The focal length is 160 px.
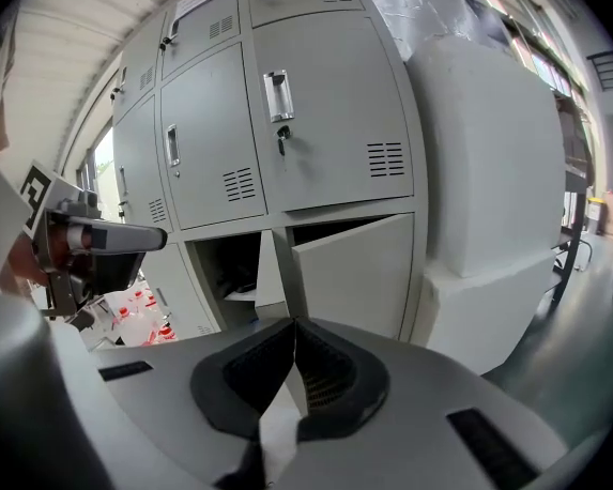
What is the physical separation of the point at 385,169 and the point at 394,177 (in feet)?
0.070

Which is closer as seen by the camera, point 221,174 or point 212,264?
point 221,174

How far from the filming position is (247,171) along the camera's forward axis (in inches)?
11.57

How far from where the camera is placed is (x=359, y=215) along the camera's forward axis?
0.975 feet

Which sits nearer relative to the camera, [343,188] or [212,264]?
[343,188]

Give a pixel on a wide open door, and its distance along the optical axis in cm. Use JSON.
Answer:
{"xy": [365, 277], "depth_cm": 25.0}

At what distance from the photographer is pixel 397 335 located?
38.5cm

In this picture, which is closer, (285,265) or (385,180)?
(385,180)

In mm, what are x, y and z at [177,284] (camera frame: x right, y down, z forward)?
(-419, 133, 431)

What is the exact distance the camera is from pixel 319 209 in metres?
0.302

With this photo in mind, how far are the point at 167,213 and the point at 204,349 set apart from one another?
0.463m

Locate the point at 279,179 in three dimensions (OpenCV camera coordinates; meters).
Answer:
(-0.048, -0.119, 0.275)

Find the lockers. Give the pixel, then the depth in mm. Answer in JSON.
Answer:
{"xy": [275, 123], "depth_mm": 241}

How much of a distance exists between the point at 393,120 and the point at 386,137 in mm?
37

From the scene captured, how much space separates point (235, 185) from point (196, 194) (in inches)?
4.47

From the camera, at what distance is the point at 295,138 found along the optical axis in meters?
0.249

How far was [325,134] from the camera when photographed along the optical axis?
0.804ft

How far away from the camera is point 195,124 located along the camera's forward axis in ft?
0.869

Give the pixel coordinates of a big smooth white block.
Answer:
(489, 156)

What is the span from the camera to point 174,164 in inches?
11.85

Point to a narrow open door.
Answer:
[271,271]
